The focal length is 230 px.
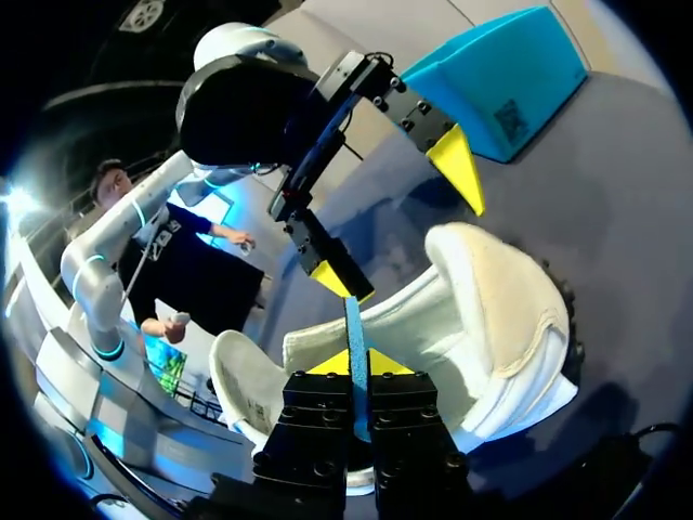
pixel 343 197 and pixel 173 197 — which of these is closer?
pixel 343 197

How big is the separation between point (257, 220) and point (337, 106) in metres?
1.984

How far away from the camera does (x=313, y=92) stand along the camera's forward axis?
101 millimetres

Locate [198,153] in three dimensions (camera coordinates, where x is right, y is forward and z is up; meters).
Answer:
(-0.089, 0.090, 0.062)

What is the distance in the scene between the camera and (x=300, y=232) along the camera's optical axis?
15.4 centimetres

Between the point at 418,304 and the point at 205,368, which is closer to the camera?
the point at 418,304

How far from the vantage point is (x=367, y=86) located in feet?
0.292

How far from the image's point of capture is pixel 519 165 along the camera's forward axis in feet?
0.642

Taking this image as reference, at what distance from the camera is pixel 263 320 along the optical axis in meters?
0.621

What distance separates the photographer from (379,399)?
68 millimetres

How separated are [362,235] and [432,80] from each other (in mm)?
281

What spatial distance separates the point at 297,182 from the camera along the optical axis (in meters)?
0.150

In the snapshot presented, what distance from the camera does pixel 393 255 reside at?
0.977 ft

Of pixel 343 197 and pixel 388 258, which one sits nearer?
pixel 388 258

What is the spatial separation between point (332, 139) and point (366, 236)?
261mm

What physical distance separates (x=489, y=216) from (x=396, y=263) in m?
0.128

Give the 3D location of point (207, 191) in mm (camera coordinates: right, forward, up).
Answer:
(-407, 479, 199)

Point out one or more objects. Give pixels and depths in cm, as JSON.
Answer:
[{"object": "insole", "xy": [354, 323], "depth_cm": 11.2}]
